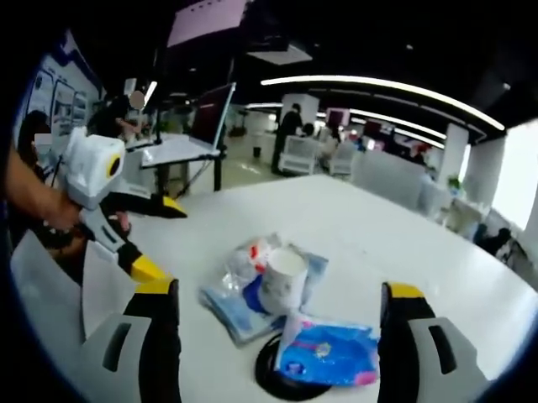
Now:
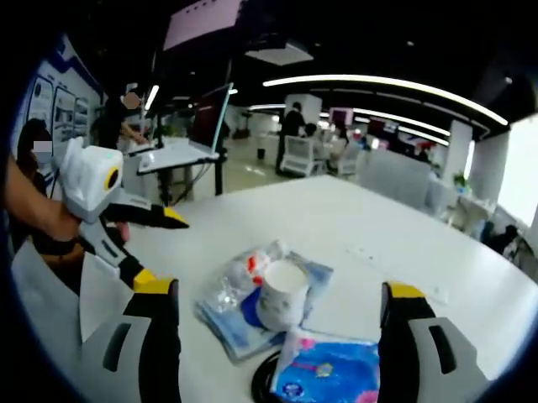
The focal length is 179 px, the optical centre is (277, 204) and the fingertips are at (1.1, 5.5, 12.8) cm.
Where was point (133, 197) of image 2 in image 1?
[133, 186]
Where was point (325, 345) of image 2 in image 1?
[324, 326]
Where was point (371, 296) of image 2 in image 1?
[365, 287]
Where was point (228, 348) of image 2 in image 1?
[232, 332]
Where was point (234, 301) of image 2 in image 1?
[237, 288]
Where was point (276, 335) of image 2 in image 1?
[277, 319]
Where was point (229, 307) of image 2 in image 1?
[232, 293]
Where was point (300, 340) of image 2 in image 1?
[300, 322]
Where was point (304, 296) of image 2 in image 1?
[303, 283]
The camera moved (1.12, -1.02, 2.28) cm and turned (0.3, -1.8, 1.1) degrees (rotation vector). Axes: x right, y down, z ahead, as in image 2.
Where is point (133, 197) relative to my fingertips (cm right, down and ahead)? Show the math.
Match in image 1: (133, 186)
Lens distortion: too large to triangulate
Estimated depth ≈ 18.9 cm
Right of the camera ≈ -20.0 cm
Down from the camera ≈ -0.9 cm
From the fingertips = (right, down, depth) − fingertips = (-20.0, -0.9, 18.9) − (1.1, 5.5, 12.8) = (-21.1, -6.4, 6.1) cm
Is that point where the fingertips would close? no
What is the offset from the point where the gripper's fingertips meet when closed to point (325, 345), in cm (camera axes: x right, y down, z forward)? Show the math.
Match in image 1: (324, 326)
Lens distortion: too large to triangulate
Estimated depth ≈ 15.7 cm
Right of the camera ≈ 5.8 cm
Down from the camera ≈ 16.9 cm
From the fingertips = (right, down, depth) − fingertips = (5.8, 16.9, 15.7) − (1.1, 5.5, 12.8) = (4.7, 11.4, 2.9) cm
Is that point where the fingertips would close? no
